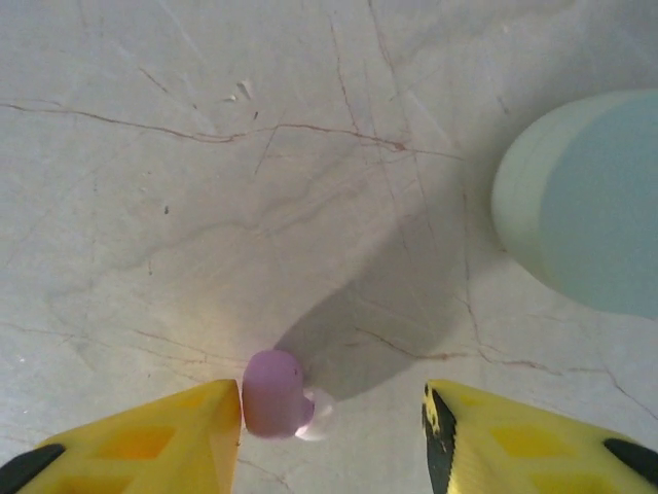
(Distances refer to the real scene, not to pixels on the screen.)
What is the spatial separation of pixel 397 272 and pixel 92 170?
0.071m

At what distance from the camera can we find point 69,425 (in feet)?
0.341

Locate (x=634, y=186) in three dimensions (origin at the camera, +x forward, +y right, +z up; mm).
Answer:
(66, 51, 10)

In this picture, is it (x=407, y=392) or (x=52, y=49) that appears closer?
(x=52, y=49)

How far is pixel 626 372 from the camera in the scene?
0.108 metres

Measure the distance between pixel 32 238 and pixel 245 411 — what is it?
6.2cm

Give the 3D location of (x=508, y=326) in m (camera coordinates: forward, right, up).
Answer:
(0.102, 0.047, -0.020)

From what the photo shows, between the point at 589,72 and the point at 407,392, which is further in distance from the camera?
the point at 407,392

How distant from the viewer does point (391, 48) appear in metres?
0.082

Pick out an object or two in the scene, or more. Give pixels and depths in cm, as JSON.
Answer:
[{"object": "pink earbud", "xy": [276, 393], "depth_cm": 9.0}]

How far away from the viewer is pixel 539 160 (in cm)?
7.2

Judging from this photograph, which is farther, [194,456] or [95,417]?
[95,417]

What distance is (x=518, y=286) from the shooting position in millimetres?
99

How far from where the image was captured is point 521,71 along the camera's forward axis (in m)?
0.084

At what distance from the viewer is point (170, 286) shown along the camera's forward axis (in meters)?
0.094

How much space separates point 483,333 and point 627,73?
0.216 feet

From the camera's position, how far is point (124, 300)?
9.5cm

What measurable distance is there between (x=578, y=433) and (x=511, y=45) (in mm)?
74
